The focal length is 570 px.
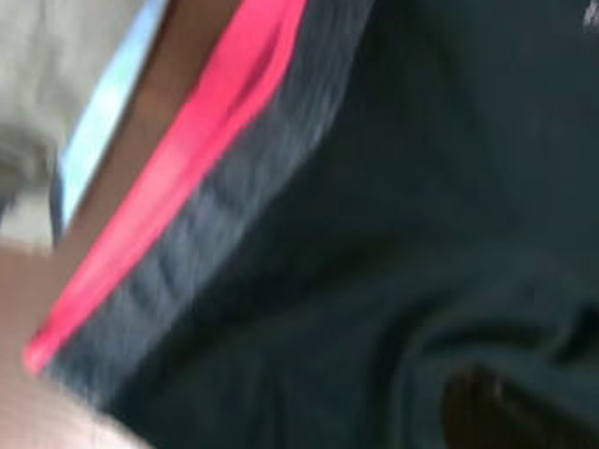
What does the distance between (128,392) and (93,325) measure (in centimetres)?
3.9

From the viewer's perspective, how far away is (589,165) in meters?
0.330

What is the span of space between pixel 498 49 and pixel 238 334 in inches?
8.33

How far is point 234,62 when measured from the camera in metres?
0.306

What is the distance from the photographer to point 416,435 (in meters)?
0.318

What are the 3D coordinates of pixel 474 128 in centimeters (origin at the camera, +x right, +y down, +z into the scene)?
(9.3, -5.3, 32.4)

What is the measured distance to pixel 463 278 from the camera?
0.323 m

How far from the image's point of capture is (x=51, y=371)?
0.283 m

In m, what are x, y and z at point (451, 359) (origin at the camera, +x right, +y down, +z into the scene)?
(0.079, 0.071, 0.322)

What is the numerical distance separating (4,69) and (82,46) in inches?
1.56

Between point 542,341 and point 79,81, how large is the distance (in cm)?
27.9

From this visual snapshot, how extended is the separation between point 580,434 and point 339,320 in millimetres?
238

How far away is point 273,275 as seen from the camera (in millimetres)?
306

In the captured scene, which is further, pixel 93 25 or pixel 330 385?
pixel 330 385

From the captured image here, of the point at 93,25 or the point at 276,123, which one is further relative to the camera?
the point at 276,123

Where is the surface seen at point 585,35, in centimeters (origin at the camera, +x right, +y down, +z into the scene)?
(15.6, -10.5, 33.6)

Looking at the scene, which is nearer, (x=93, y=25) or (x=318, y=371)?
(x=93, y=25)

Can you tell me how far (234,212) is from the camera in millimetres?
303

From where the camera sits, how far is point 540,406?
0.272 ft

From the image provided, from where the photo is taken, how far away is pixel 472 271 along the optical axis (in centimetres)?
32.3

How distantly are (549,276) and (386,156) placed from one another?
10.6cm
